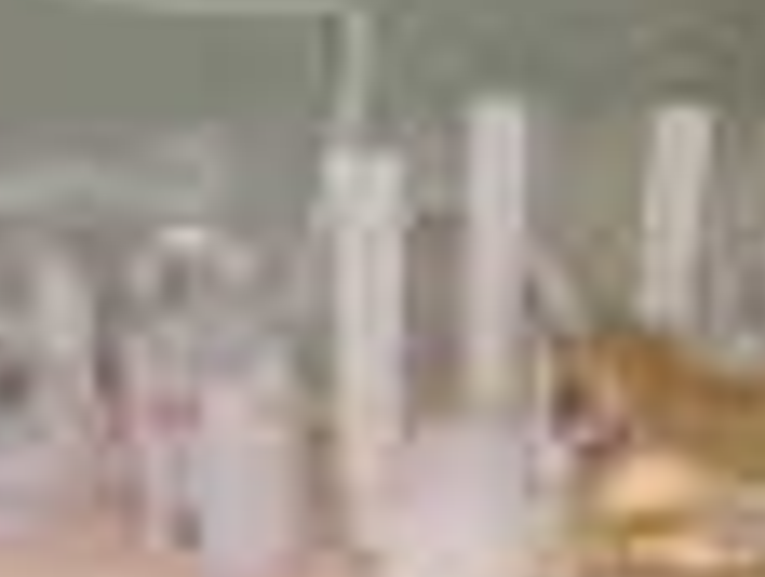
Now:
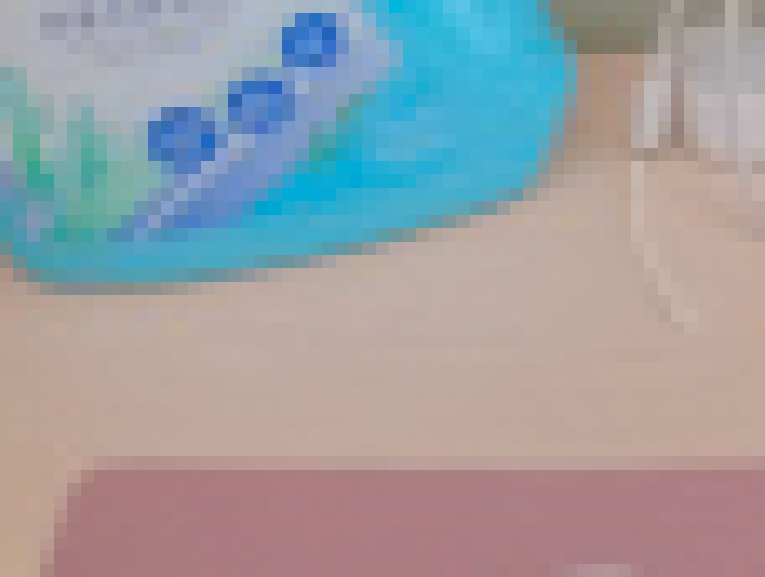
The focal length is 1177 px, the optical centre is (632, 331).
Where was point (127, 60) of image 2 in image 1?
out of view
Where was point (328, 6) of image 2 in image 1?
out of view
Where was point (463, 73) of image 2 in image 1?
out of view
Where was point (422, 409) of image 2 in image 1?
out of view
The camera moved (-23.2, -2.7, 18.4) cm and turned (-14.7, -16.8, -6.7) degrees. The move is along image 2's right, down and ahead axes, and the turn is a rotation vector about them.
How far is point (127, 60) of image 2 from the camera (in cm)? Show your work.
In image 1: out of view, so can't triangulate
Depth by eye ≈ 27.1 cm
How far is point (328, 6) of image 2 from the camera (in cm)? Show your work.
In image 1: out of view, so can't triangulate
Depth by eye ≈ 28.2 cm
